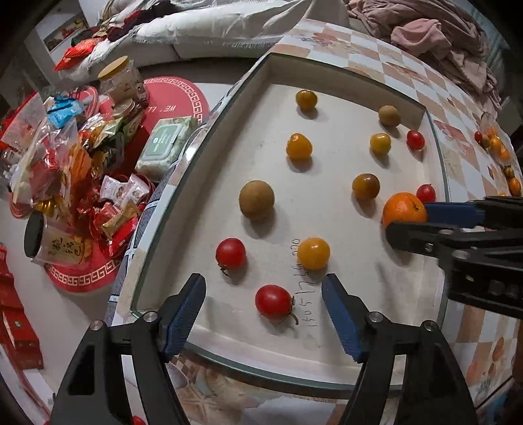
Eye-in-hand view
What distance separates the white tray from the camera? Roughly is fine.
roughly 169 millimetres
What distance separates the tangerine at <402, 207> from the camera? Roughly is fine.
roughly 119 millimetres
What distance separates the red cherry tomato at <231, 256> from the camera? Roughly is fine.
roughly 123 millimetres
